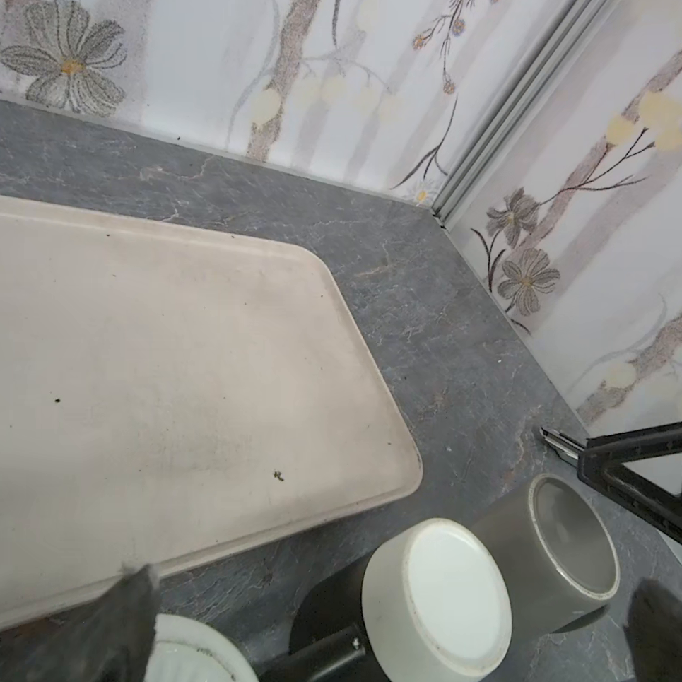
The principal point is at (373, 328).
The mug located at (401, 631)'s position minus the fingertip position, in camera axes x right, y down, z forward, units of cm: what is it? [0.4, 4.8, 7.1]
